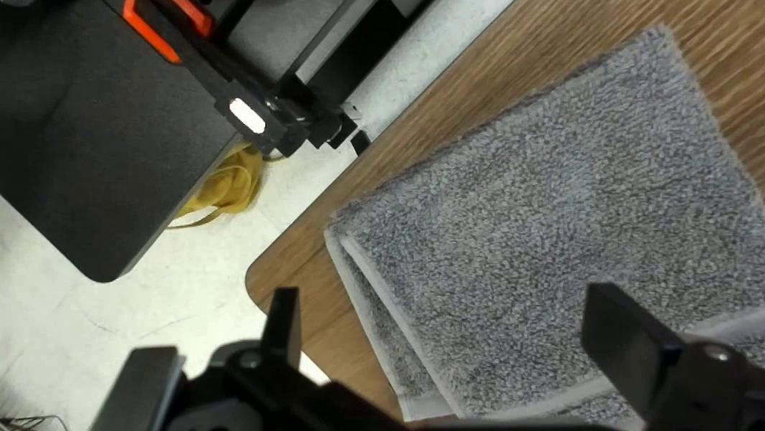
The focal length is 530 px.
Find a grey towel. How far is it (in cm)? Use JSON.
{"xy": [563, 225], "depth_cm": 25.2}
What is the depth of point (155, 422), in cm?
9.3
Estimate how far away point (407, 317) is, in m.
0.283
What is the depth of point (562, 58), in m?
0.245
